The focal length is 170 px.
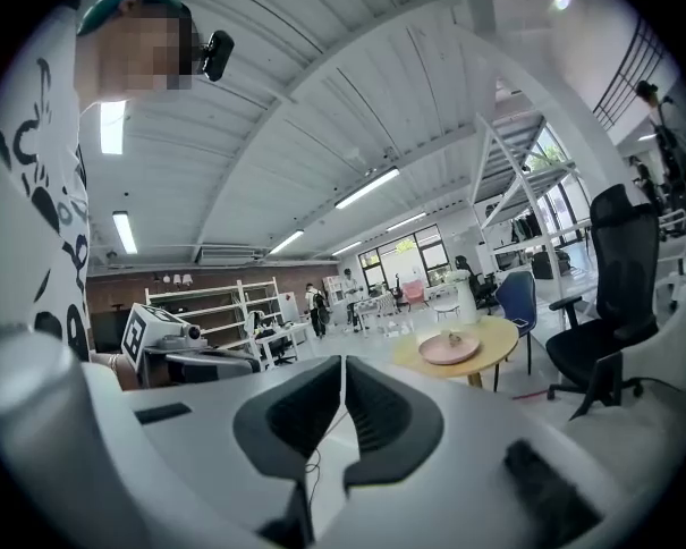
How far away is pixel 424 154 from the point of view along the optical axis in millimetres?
2162

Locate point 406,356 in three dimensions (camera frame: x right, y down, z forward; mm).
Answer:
(285, 371, 699)

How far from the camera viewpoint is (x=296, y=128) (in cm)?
158.2

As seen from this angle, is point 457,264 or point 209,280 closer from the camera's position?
point 457,264

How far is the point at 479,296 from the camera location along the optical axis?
2527mm

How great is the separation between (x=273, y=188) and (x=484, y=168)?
9.392 feet

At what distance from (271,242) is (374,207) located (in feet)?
9.290

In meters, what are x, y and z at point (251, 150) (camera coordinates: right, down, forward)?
(-0.952, -1.282, 1.408)

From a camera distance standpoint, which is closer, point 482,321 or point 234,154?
point 482,321

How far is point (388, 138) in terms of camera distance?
199.8 centimetres

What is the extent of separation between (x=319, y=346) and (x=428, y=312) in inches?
114.87

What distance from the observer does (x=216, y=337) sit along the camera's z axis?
127.44 inches

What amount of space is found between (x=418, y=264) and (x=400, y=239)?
917 mm

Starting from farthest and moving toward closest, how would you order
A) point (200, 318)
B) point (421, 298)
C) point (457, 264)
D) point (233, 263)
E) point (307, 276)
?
point (307, 276) > point (421, 298) > point (233, 263) > point (200, 318) > point (457, 264)

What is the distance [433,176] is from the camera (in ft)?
10.427

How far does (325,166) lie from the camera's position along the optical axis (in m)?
2.330

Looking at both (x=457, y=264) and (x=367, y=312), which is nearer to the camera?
(x=457, y=264)

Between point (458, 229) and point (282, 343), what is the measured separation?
5.649 metres

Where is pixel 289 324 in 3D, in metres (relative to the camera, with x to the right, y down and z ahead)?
(-0.864, 0.820, 2.646)

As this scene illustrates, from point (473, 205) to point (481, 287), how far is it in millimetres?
1386

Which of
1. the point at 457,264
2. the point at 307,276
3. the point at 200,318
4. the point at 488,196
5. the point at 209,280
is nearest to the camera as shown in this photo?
the point at 488,196

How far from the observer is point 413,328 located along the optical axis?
339.5 cm

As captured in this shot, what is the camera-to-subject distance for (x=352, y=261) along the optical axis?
5135 mm
